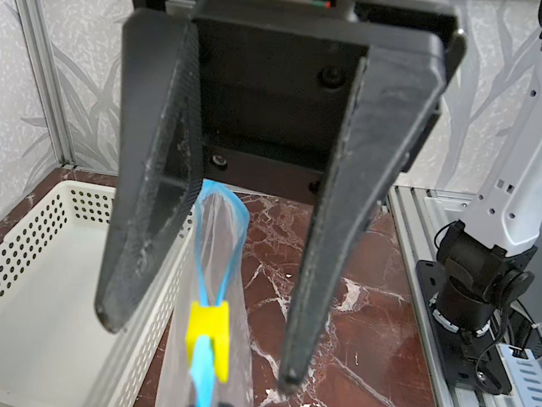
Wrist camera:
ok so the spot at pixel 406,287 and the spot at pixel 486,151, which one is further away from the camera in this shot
The spot at pixel 486,151.
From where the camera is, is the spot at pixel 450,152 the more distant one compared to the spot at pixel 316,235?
Yes.
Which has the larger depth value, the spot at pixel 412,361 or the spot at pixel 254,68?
The spot at pixel 412,361.
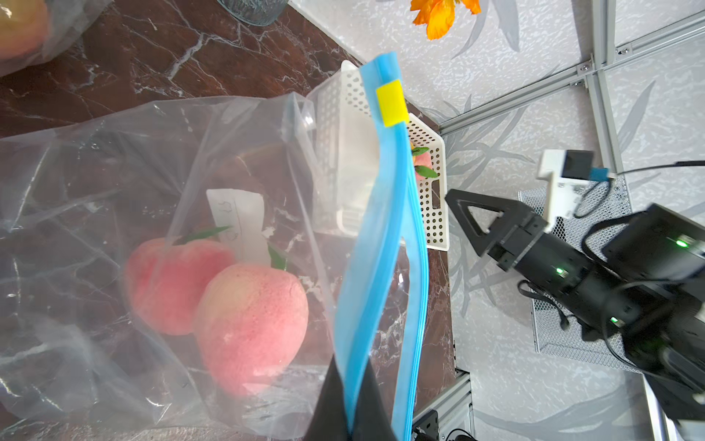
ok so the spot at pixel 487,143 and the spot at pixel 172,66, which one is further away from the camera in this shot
The spot at pixel 487,143.
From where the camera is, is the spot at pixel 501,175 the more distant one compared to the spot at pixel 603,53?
Yes.
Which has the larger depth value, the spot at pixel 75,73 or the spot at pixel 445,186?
The spot at pixel 445,186.
